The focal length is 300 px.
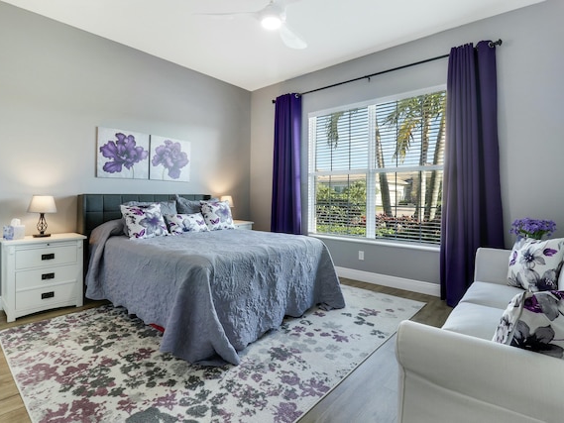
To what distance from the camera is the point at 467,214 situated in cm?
310

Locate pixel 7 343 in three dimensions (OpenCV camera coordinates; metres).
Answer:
(-2.04, 0.98, 2.17)

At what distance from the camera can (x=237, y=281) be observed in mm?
2169

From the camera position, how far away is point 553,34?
279 centimetres

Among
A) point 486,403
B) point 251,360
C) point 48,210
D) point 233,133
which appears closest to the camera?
point 486,403

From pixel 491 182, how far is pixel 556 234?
0.67m

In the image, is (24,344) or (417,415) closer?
(417,415)

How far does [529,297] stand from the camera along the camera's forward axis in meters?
0.97

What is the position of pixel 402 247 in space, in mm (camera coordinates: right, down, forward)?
(1433, 424, 3668)

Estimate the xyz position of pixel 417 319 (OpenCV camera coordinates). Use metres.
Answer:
(1.23, 0.98, 2.80)

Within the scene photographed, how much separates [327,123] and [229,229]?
6.83ft

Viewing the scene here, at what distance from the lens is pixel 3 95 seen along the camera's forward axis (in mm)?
2747

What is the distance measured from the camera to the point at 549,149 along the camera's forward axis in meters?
2.82

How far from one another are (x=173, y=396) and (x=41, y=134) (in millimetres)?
2911

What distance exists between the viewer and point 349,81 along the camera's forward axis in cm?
405

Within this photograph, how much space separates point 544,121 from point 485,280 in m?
1.62

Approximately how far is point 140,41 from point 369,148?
3073 mm

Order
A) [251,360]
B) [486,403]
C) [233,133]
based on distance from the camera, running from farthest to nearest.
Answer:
[233,133], [251,360], [486,403]

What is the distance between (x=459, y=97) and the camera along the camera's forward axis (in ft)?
10.3

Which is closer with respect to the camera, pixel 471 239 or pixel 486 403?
pixel 486 403

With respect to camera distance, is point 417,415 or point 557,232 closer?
point 417,415

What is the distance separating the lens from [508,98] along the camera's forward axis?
2.99 metres

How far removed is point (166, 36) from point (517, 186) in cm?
398
